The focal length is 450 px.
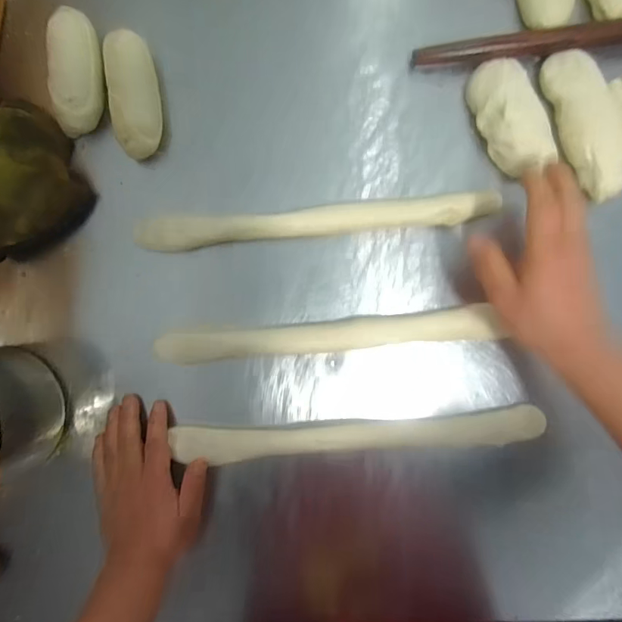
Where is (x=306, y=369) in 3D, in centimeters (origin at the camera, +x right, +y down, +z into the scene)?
(-0.5, 6.0, 45.4)

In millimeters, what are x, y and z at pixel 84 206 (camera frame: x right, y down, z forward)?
(-240, -111, 466)

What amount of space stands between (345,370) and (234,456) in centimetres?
13.8

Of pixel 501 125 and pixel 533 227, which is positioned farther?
pixel 501 125

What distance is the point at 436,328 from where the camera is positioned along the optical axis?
45.3cm

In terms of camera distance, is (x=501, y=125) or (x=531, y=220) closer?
(x=531, y=220)

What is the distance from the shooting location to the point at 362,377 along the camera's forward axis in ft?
1.499

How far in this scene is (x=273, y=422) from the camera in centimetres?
45.2

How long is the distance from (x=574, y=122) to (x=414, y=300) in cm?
22.1

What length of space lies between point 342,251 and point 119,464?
0.996 ft

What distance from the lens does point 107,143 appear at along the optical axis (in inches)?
18.22

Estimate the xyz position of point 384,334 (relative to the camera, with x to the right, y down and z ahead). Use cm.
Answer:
(7.4, 2.4, 45.9)

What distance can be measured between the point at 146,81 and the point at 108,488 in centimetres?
40.3

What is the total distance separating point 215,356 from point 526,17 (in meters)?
0.458

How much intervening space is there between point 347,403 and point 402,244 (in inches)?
6.69

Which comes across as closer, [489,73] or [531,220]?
[531,220]

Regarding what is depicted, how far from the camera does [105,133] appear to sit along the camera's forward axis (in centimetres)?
46.5

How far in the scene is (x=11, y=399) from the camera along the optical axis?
1.311 ft

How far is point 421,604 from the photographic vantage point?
0.489 meters

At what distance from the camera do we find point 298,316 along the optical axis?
45.5cm

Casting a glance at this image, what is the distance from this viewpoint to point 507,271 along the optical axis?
1.190ft
